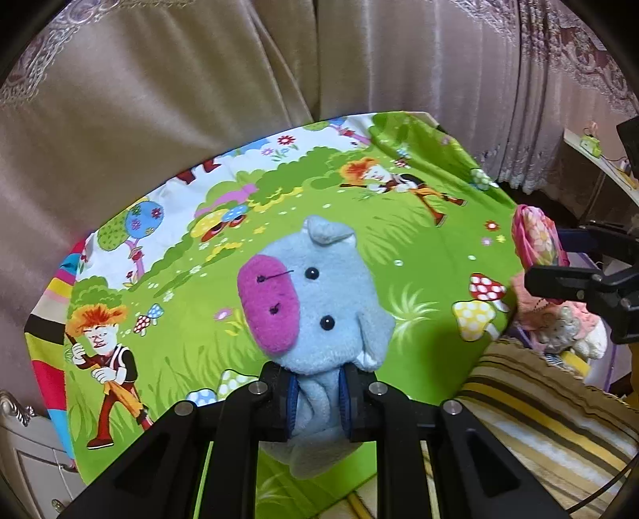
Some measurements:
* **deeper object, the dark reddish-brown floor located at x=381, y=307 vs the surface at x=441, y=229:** not in this picture
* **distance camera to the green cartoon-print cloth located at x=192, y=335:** 28.8 cm
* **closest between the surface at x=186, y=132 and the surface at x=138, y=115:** the surface at x=138, y=115
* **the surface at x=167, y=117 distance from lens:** 34.5 cm
